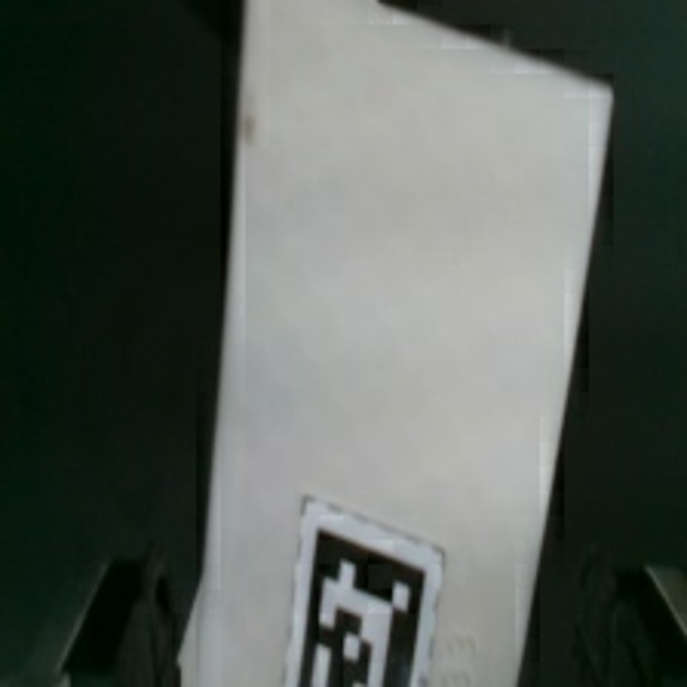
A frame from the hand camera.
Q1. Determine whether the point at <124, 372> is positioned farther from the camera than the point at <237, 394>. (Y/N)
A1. Y

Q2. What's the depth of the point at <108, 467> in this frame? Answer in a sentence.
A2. The camera depth at the point at <108, 467> is 10.2 in.

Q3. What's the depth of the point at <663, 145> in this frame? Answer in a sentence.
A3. The point at <663, 145> appears at a camera distance of 9.0 in.

